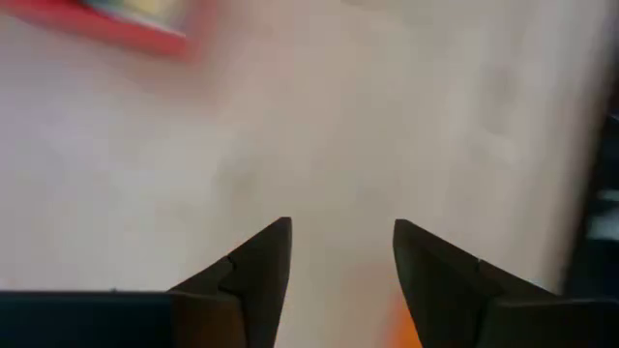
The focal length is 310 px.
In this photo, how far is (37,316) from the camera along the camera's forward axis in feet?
0.117

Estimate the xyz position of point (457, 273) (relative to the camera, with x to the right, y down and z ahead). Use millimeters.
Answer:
(32, 21, 67)

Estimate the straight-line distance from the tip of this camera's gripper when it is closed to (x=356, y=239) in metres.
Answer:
0.093

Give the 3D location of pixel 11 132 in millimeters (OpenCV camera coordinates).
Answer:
(-153, -23, 157)

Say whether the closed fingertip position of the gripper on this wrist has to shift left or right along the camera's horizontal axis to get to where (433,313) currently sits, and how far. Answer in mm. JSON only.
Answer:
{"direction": "right", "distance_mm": 20}

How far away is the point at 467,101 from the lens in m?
0.222

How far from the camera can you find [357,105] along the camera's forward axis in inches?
7.95

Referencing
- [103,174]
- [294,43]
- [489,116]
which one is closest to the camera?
[103,174]

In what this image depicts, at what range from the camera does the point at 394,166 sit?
207 millimetres

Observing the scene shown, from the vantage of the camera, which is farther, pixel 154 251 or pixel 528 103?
pixel 528 103

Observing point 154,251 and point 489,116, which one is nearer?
point 154,251

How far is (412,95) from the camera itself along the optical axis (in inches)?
8.33

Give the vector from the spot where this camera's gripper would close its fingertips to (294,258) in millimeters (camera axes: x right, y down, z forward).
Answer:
(-21, 30, 80)

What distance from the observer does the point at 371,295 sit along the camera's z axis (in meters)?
0.200

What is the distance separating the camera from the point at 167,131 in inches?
6.87

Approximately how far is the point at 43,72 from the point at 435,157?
9.24 inches

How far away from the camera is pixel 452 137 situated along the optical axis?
218mm

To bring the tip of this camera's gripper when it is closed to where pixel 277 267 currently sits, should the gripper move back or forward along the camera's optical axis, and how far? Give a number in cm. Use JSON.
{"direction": "back", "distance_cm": 2.8}

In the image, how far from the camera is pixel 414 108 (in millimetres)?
212

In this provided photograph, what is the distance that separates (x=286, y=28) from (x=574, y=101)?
0.761 ft

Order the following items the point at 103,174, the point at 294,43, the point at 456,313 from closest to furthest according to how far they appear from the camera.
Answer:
the point at 456,313 → the point at 103,174 → the point at 294,43

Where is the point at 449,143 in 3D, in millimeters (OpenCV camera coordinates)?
(95, -24, 217)

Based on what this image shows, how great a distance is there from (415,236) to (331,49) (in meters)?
0.148

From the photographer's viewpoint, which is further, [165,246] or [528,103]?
[528,103]

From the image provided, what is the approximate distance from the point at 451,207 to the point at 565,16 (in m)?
0.183

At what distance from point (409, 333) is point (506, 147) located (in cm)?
14.9

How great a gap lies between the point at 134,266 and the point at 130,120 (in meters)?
0.080
